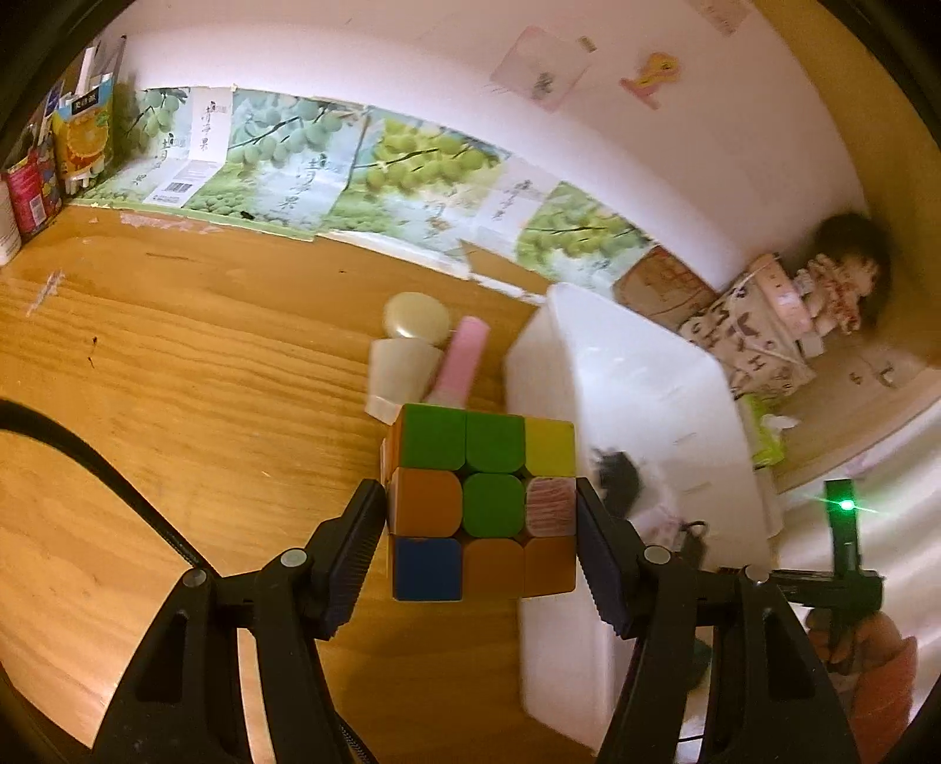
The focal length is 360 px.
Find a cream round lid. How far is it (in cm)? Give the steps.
Pixel: (414, 314)
Opposite edges: (383, 311), (451, 325)
Size in the image = √((451 - 383)² + (325 - 311)²) = 69 px
Real size ≈ 5.5 cm
Depth = focal length · real size / size in the image = 360 · 5.5 / 69 = 28.7 cm
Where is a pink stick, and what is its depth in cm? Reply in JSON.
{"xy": [465, 358], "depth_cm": 26.3}
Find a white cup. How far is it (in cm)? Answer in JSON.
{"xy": [400, 376], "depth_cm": 22.9}
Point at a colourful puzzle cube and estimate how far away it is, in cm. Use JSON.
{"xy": [482, 499], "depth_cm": 9.4}
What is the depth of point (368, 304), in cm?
27.8
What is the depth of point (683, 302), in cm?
48.6
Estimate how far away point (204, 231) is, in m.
0.23
